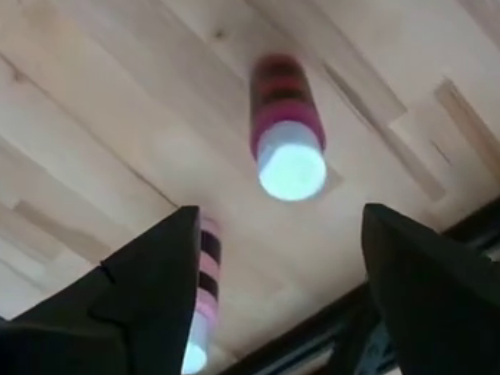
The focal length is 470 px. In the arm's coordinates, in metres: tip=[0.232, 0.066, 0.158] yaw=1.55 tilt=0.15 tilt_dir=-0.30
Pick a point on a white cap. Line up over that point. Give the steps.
White cap: at (289, 154)
Where the gripper would land: (280, 34)
Gap right in the picture ≈ 0.002 m
Gap up in the picture ≈ -0.020 m
Picture right, in the arm's axes = (cos(yaw), sin(yaw)) = (cos(1.55), sin(1.55)) = (0.021, 1.000)
Picture up, in the arm's axes = (-sin(yaw), cos(yaw)) = (-1.000, 0.021)
Move = gap right × picture right + gap up × picture up = 0.002 × (0.021, 1.000) + (-0.020) × (-1.000, 0.021) = (0.020, 0.002) m
Goal = tip + move = (0.232, 0.066) + (0.020, 0.002) = (0.252, 0.068) m
Distance to move = √(0.020² + 0.002²) = 0.02010 m
Lined up already (within 0.02 m)? 0.02010 ≥ 0.02, so no
